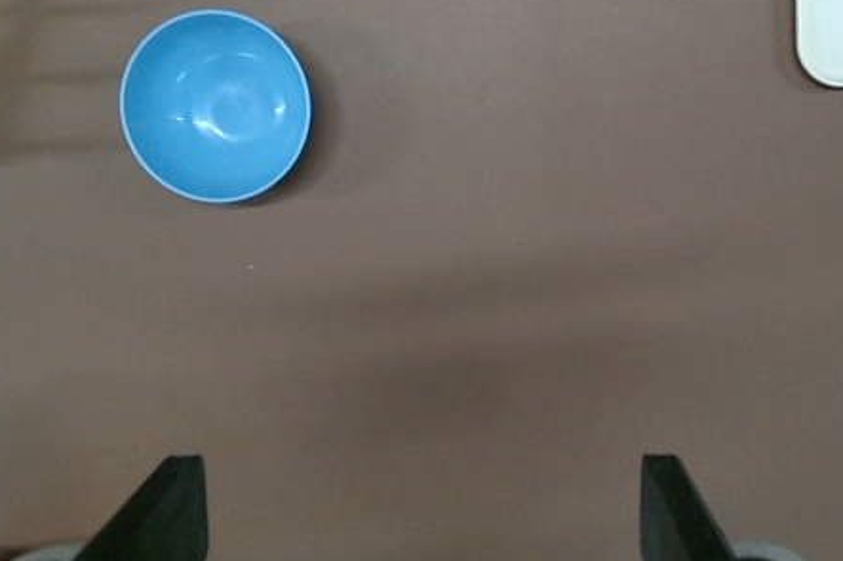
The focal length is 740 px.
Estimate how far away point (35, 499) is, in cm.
59.4
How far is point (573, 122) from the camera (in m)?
0.561
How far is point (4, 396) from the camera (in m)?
0.586
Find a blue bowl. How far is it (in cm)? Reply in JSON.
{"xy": [214, 90], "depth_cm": 54.8}
